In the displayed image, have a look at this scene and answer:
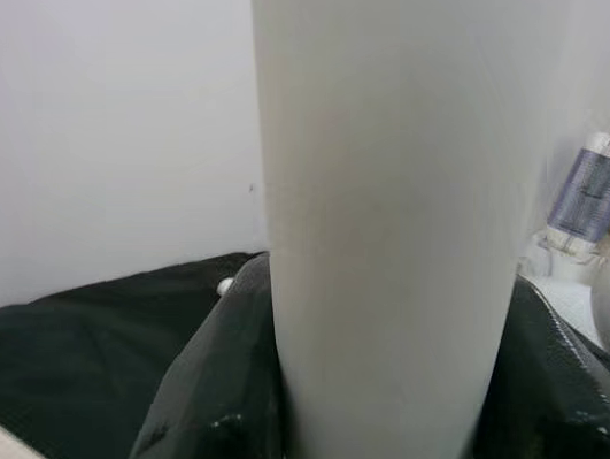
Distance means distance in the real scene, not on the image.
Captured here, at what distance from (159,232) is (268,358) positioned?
1.449 feet

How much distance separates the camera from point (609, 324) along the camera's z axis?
0.67m

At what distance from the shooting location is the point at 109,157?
41.8 cm

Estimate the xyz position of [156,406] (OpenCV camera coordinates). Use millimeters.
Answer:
(-18, 22, 58)

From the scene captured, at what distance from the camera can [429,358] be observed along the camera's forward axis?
2.19 inches

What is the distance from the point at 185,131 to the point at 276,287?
1.372 feet

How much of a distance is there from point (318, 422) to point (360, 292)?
0.069 ft

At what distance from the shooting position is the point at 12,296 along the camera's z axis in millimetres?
412

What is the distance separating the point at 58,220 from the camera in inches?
16.25

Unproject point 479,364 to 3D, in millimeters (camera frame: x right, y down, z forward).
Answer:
(23, 17, 59)

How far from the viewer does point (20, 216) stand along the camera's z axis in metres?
0.39

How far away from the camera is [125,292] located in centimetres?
49.4

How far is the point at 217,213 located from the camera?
51.7cm

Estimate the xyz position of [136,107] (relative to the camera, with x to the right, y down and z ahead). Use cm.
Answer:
(-14.6, -10.6, 41.4)

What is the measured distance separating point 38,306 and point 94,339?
0.06 metres

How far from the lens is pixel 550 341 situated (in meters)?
0.06

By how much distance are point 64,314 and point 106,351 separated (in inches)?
2.16
